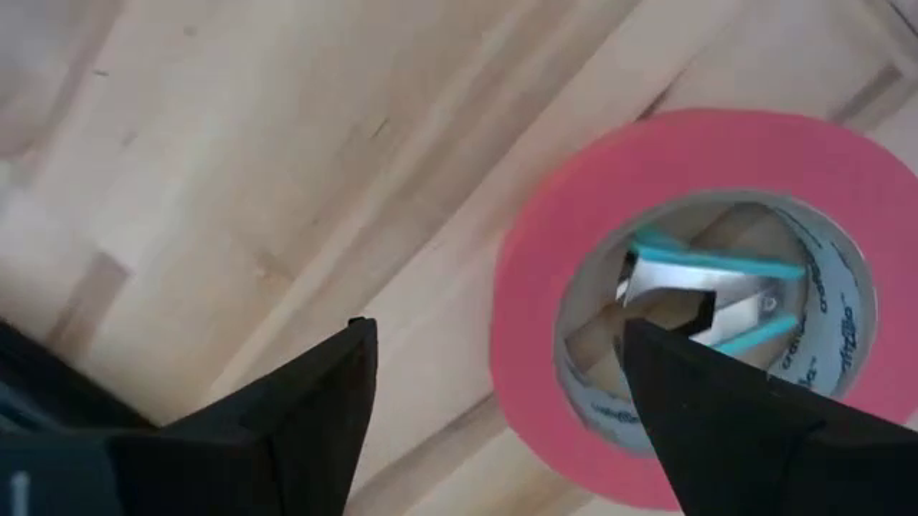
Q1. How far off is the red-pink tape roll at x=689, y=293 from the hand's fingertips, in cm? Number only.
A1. 6.2

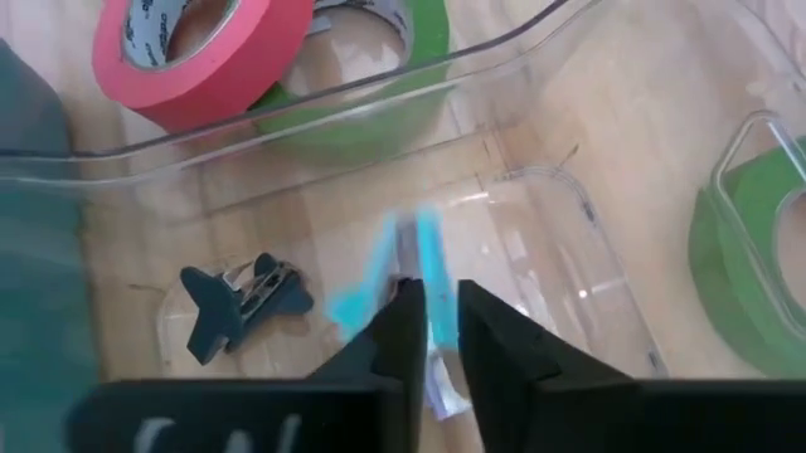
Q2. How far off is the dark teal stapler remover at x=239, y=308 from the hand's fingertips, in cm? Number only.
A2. 8.9

